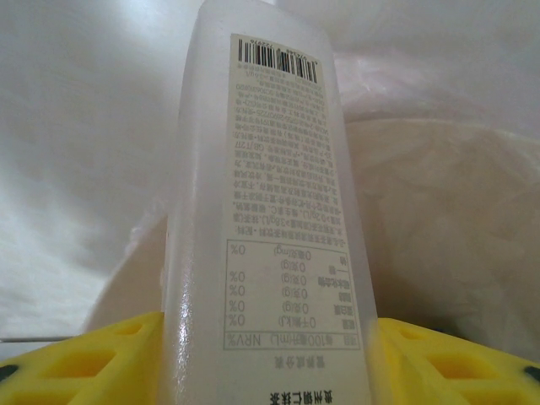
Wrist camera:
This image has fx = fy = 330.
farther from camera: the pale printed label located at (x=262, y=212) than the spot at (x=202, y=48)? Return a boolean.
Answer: false
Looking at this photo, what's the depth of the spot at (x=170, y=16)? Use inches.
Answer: ~7.7 inches
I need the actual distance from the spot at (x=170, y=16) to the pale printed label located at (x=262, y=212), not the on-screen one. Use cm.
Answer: ~17.1 centimetres
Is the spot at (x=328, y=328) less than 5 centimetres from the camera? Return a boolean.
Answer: false
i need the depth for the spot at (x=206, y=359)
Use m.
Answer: ~0.065 metres
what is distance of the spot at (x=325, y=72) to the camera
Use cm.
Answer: ~11.1 centimetres
